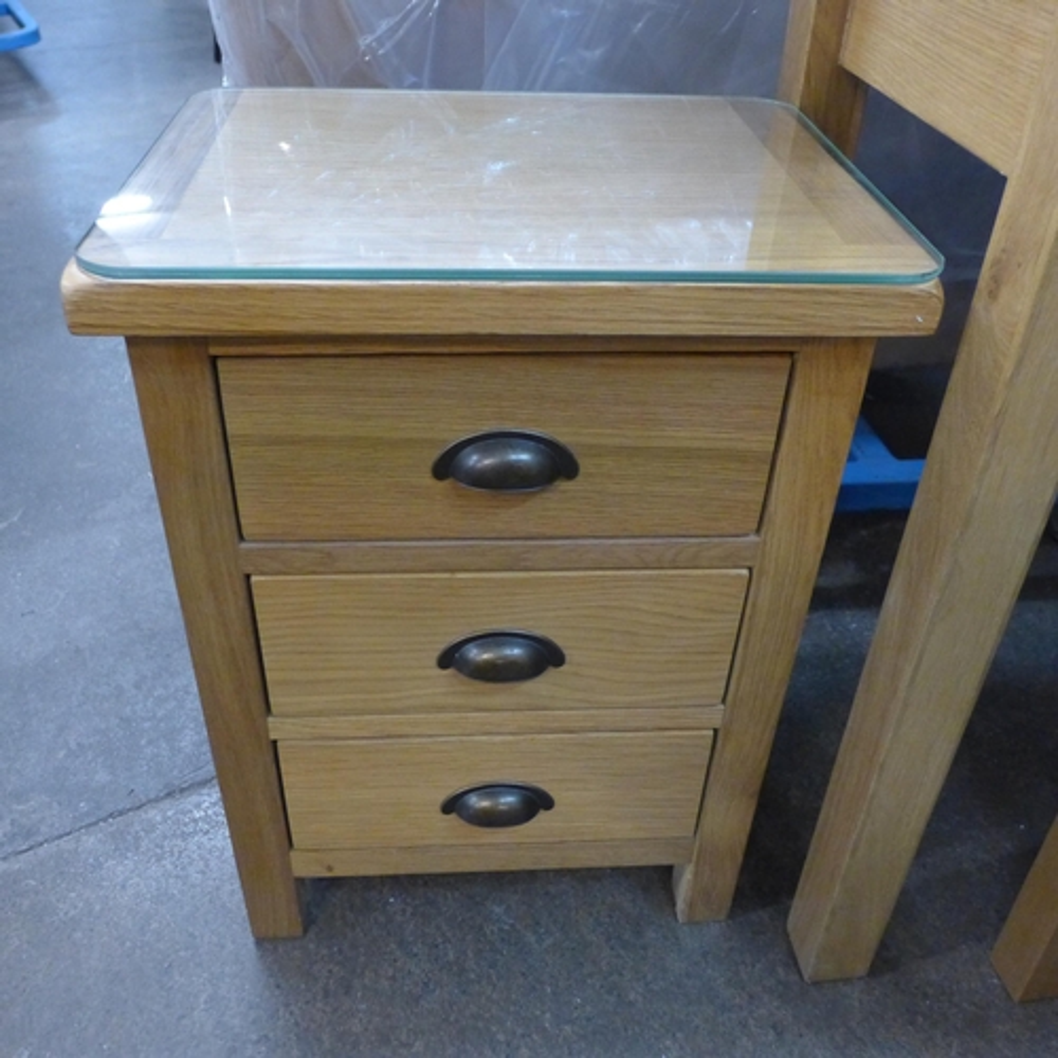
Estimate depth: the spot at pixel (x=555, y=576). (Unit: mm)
Around 953 millimeters.

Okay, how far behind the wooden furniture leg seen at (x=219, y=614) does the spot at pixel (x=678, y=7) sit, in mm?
Something like 297 millimeters.

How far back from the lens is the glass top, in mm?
About 920 millimeters from the camera.

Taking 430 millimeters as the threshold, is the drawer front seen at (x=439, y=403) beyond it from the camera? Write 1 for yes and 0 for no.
1

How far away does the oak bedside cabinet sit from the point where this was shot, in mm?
886 millimeters from the camera.

